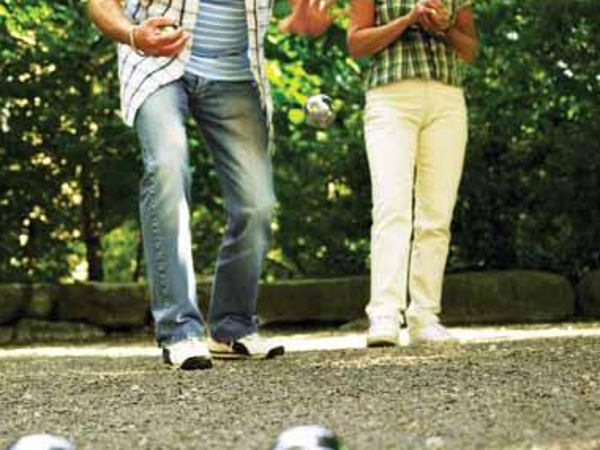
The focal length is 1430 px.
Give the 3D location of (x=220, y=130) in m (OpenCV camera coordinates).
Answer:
(-0.28, -0.34, 5.09)

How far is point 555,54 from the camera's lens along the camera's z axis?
9042 mm

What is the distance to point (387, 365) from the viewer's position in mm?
4732

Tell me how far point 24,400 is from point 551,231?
538 centimetres

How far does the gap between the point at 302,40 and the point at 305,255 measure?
1.67m

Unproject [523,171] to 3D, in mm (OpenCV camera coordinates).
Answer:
(1371, -332, 8881)

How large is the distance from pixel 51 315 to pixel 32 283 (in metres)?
0.69

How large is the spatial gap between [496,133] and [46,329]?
9.90 feet

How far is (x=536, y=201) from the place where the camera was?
8.88 m

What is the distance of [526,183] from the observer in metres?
8.85

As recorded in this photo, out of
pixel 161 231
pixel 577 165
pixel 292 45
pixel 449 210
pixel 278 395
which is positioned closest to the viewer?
pixel 278 395

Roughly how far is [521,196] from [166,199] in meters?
4.45

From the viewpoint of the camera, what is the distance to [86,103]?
9530 millimetres

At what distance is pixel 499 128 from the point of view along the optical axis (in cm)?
890

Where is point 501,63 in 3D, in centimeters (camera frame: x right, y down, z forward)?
(129, -103, 922)

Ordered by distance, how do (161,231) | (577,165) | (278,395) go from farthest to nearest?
(577,165)
(161,231)
(278,395)

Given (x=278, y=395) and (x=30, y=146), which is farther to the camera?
(x=30, y=146)

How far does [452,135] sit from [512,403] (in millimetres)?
2294

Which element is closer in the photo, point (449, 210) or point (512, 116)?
point (449, 210)

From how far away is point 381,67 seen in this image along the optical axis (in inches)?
224

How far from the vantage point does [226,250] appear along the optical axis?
5.23 metres

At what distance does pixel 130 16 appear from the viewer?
510cm

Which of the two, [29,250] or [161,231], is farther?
[29,250]
